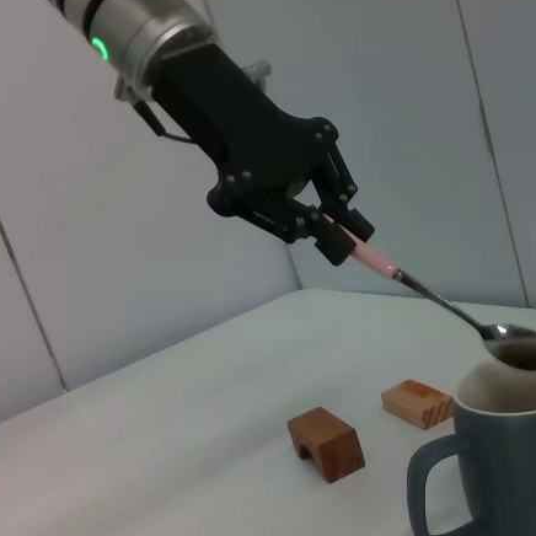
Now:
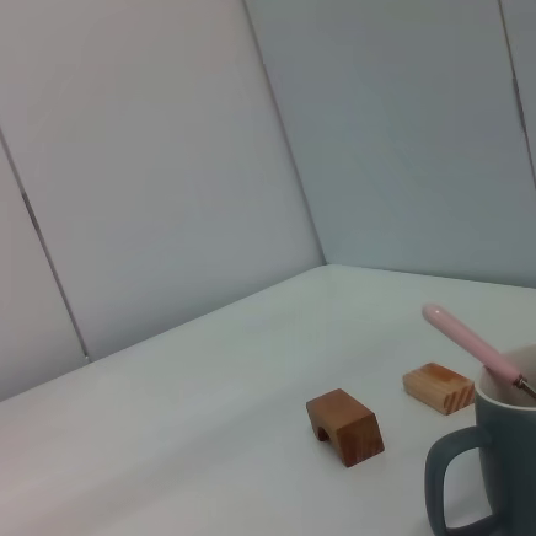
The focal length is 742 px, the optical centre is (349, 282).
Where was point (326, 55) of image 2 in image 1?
[298, 84]
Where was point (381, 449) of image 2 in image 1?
[362, 464]
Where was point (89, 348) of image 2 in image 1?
[65, 377]
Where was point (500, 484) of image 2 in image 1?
[480, 490]
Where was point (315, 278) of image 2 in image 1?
[291, 302]
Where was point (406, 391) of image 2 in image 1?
[385, 408]
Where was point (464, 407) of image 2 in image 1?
[442, 421]
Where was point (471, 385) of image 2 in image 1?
[449, 399]
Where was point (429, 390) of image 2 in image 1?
[408, 406]
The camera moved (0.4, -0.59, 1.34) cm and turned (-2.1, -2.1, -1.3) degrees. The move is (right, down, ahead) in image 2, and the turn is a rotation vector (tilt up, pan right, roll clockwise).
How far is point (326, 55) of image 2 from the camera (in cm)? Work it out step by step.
Match in image 1: (298, 84)
Lens distortion: small
Without the rotation = (298, 84) rotated by (2.1, 2.1, 1.3) degrees = (330, 54)
Disparity in x = 330 - 326 = 4 px, too small to triangulate
Estimated depth ~ 86.6 cm
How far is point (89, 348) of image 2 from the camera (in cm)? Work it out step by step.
Match in image 1: (65, 377)
Lens distortion: small
Without the rotation = (65, 377) rotated by (2.1, 2.1, 1.3) degrees = (95, 342)
Disparity in x = 95 - 89 = 6 px, too small to triangulate
Estimated depth ~ 92.0 cm
